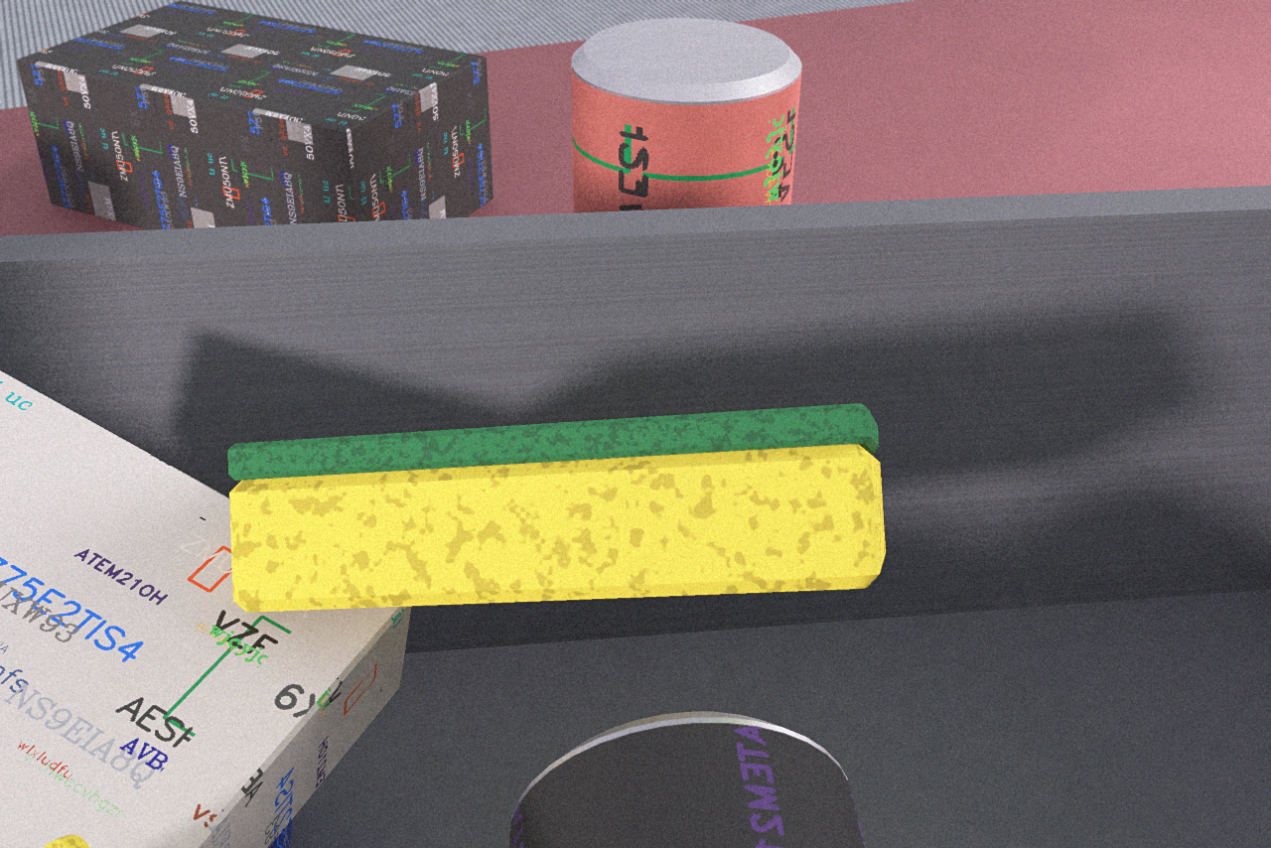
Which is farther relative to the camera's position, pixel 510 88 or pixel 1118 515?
pixel 510 88

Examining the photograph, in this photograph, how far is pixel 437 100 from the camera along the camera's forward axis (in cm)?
54.1

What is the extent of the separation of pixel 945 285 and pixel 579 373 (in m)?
0.09

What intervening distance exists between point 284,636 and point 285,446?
3.2cm

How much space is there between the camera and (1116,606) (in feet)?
1.23

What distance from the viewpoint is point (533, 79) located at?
73.2 cm

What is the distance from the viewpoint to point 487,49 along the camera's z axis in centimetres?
357.2

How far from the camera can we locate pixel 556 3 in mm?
3922

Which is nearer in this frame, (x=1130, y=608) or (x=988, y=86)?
(x=1130, y=608)

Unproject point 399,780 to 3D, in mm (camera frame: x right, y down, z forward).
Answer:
(-55, 84, 318)

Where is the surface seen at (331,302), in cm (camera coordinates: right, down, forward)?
(-6.6, -2.7, 29.6)

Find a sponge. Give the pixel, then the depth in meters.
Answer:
(560, 511), 0.209 meters

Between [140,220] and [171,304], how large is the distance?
303 mm

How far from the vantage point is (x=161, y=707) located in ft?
0.69

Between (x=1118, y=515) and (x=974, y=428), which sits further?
(x=1118, y=515)

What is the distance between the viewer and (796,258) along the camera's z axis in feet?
1.00

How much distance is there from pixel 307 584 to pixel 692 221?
12.9 cm

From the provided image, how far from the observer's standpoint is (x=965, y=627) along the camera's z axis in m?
0.37
